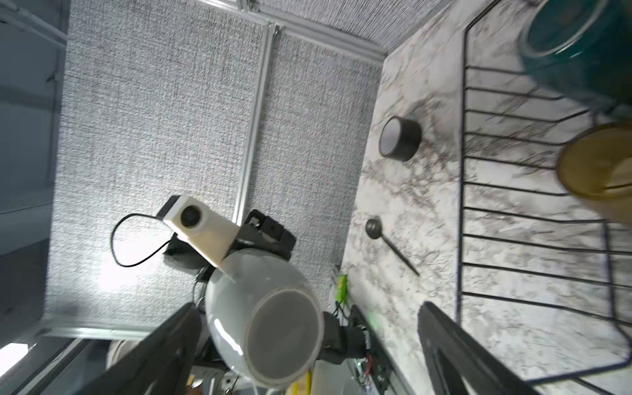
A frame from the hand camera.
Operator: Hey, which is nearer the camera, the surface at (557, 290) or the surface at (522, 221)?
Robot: surface at (557, 290)
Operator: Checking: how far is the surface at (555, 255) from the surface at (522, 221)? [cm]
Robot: 4.7
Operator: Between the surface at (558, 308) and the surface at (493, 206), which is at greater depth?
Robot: surface at (493, 206)
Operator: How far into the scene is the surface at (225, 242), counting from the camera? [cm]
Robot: 25.5
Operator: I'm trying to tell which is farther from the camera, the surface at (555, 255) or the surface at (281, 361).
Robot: surface at (555, 255)
